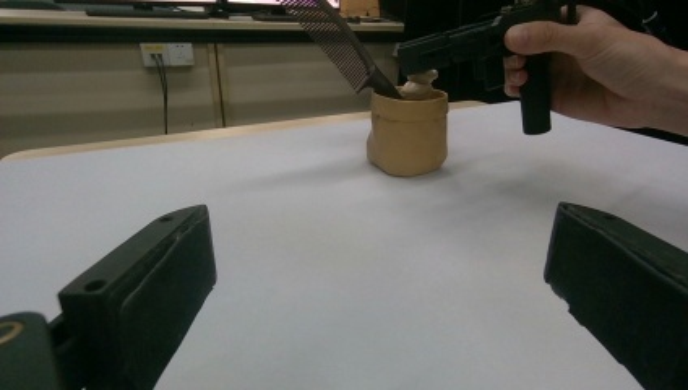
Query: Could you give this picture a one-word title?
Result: Reaching
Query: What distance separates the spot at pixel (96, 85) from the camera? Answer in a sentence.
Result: The spot at pixel (96, 85) sits about 122.7 cm away.
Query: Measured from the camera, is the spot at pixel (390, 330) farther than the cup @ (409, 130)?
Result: no
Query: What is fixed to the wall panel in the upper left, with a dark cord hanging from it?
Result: An electrical outlet
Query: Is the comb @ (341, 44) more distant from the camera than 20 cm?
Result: yes
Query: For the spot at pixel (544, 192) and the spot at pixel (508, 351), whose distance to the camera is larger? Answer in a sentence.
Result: It's the spot at pixel (544, 192).
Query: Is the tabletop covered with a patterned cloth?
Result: No, it's plain white.
